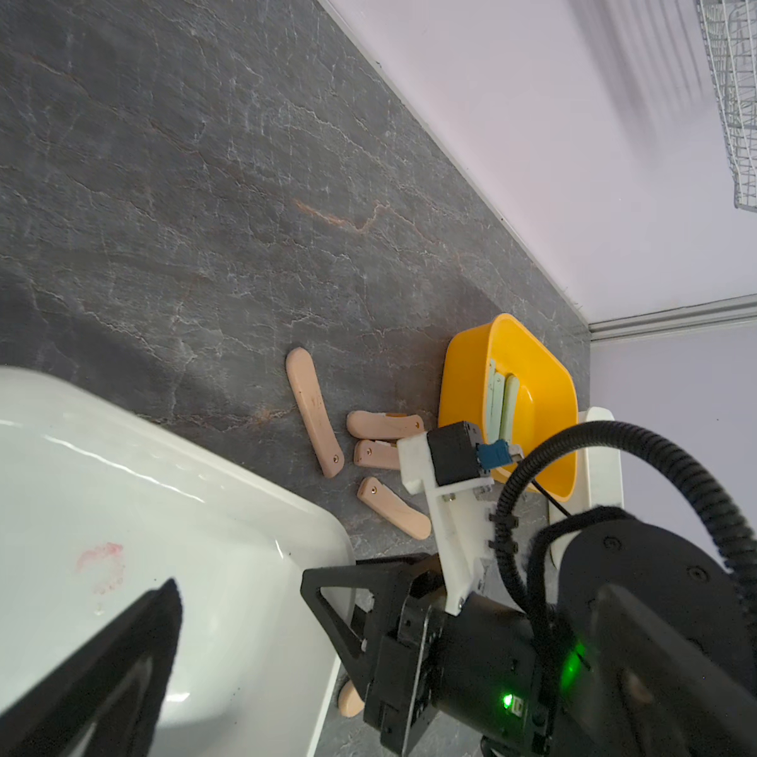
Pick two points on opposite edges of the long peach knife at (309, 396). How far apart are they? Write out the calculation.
Real span ~ 9.9 cm
Edge pixels: (294, 349), (335, 474)
Span in pixels = sqrt((335 - 294)**2 + (474 - 349)**2) = 132 px
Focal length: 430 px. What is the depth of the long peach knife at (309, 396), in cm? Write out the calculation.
Distance from the camera = focal length * real span / span in pixels = 430 * 9.9 / 132 = 32.2 cm
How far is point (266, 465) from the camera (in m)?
0.310
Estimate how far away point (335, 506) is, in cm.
35.0
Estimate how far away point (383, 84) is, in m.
0.454
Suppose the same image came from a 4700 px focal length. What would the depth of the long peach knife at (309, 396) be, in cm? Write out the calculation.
Distance from the camera = focal length * real span / span in pixels = 4700 * 9.9 / 132 = 352.5 cm
